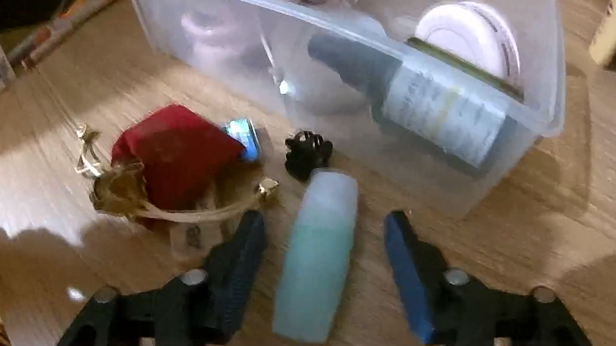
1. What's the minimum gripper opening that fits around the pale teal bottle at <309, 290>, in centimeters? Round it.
2 cm
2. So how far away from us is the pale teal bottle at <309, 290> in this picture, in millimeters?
99 mm
